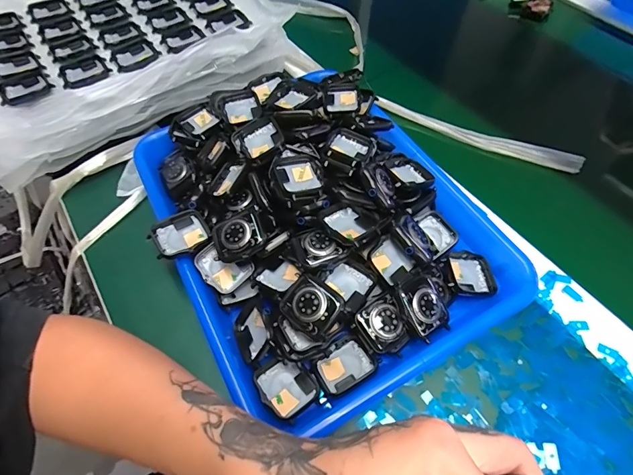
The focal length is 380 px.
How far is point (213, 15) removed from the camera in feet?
1.47

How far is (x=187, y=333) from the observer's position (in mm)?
442

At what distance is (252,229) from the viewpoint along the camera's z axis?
0.30 m

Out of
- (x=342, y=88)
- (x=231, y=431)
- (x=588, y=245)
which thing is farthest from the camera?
(x=588, y=245)

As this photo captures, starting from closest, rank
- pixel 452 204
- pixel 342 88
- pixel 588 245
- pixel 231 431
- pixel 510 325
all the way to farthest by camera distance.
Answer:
pixel 231 431
pixel 510 325
pixel 452 204
pixel 342 88
pixel 588 245

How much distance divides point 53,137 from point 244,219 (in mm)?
214

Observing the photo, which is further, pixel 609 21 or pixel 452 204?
pixel 609 21

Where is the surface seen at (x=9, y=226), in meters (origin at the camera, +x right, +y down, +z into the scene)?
(-0.835, -0.030, 1.029)

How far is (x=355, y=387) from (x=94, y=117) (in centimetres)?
34.8

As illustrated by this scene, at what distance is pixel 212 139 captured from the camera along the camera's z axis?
0.38 meters

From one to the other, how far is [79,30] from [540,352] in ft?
1.88

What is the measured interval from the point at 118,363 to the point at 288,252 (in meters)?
0.14

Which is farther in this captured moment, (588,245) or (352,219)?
(588,245)

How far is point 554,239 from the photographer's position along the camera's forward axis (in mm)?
499

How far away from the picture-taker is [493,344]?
0.982 feet

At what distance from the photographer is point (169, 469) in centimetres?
21.2

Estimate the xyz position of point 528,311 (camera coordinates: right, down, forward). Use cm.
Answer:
(17.3, 6.1, 30.9)

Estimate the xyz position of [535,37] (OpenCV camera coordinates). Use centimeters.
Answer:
(109.4, -100.0, 188.9)

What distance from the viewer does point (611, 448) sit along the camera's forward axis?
258 millimetres

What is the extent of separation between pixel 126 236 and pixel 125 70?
0.573 ft

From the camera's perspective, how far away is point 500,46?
1881 mm

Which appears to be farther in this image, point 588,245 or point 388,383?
point 588,245

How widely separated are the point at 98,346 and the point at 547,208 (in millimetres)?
516
